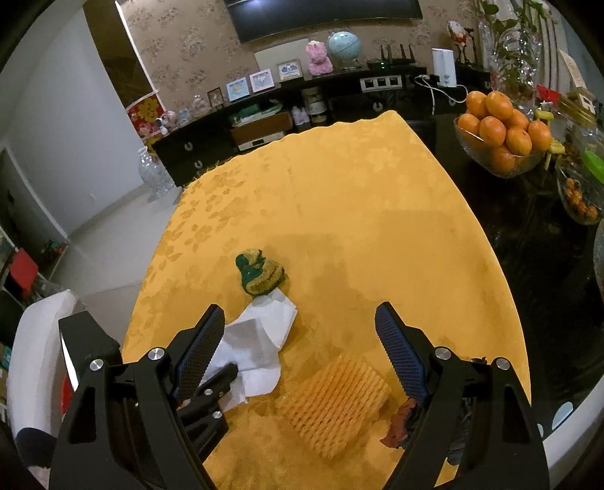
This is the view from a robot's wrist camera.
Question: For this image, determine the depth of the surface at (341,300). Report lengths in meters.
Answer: around 0.226 metres

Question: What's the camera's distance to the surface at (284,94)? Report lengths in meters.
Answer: around 1.144 metres

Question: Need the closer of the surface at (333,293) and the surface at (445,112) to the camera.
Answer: the surface at (333,293)

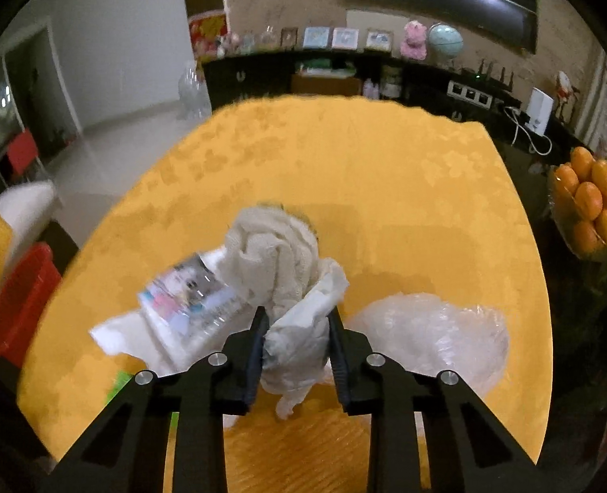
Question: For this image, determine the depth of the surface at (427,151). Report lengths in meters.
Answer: around 0.307 metres

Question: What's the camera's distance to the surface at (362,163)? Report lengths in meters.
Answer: around 0.280 metres

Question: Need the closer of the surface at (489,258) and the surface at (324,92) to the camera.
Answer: the surface at (489,258)

